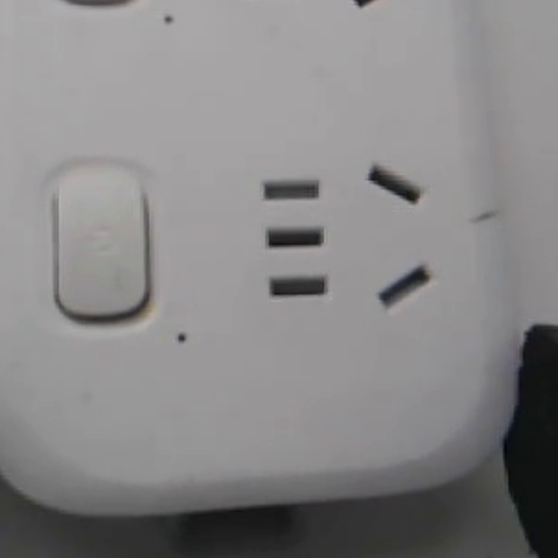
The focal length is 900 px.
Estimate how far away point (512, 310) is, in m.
0.121
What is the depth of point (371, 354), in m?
0.114
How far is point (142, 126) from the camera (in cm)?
11.7
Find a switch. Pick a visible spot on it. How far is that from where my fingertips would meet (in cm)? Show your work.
Where the fingertips would meet: pixel (254, 429), depth ≈ 12.0 cm
Switch: pixel (100, 209), depth ≈ 11.4 cm
Ahead = object depth - fingertip depth = 11.4 - 12.0 = -0.6 cm
Right of the fingertips ≈ -1.9 cm
Down from the fingertips ≈ -2.9 cm
Straight-line distance = √(ahead² + right² + down²) = √((-0.6)² + (-1.9)² + (-2.9)²) = 3.5 cm
